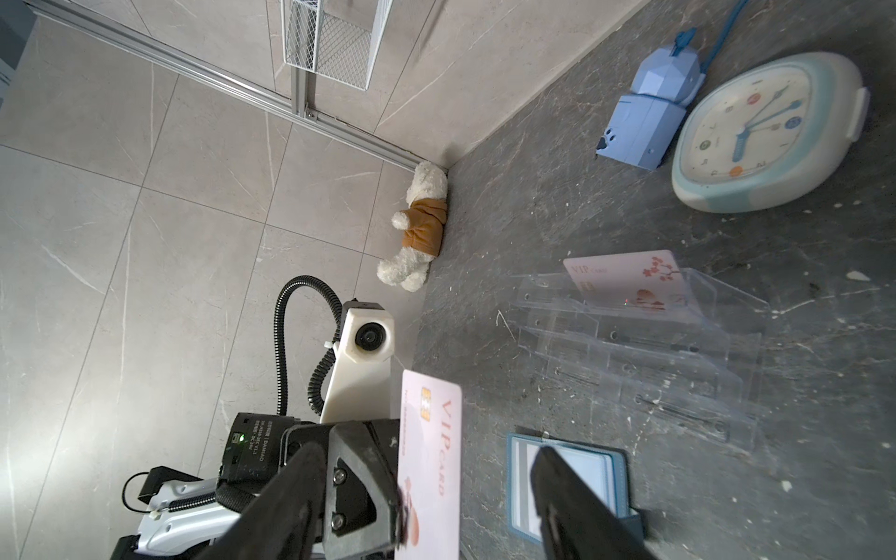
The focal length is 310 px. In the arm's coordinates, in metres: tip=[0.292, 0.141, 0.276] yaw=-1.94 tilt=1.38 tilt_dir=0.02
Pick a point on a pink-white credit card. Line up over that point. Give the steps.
Pink-white credit card: pixel (430, 397)
Going straight down, the gripper lands at: (462, 464)
Gap right in the picture ≈ -0.014 m
Gap up in the picture ≈ 0.023 m
Picture right, in the arm's axes = (cos(yaw), sin(yaw)) = (cos(-1.94), sin(-1.94)) = (-0.361, -0.933)
Picture up, in the arm's axes = (-sin(yaw), cos(yaw)) = (0.933, -0.361)
Move = gap right * picture right + gap up * picture up = -0.014 * (-0.361, -0.933) + 0.023 * (0.933, -0.361) = (0.027, 0.005) m
New position = tip + move = (0.292, 0.141) + (0.027, 0.005) = (0.319, 0.146) m
Distance to move = sqrt(0.027^2 + 0.005^2) = 0.027 m
Lined up before moving (within 0.02 m)? 0.027 >= 0.02, so no
